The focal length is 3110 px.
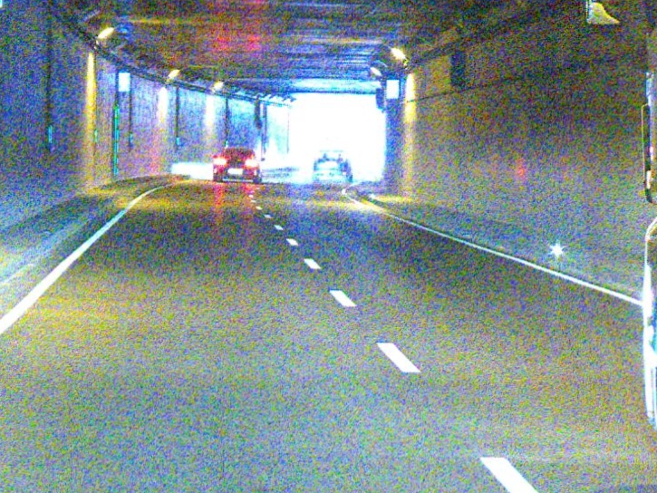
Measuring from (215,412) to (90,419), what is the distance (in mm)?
897

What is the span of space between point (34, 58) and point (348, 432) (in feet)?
93.9

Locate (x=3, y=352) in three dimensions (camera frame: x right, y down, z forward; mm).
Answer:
(-2339, 756, 22264)

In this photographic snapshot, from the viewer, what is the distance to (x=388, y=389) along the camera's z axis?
65.1 ft

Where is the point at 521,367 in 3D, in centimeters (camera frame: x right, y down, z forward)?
(135, 84, 2175)

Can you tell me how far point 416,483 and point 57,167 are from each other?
37.0 meters

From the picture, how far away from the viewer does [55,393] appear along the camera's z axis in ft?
62.1

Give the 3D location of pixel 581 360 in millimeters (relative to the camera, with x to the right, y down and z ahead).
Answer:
(1856, 827, 22876)

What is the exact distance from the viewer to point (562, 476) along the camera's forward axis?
15.0 meters

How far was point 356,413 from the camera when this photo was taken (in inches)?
709

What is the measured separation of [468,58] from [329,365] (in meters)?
58.1

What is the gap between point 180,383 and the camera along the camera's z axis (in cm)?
2010

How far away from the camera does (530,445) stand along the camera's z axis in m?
16.3

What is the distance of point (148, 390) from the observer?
63.9 ft

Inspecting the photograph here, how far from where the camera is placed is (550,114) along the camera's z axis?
58.6m

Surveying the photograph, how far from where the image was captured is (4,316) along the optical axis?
2670 centimetres
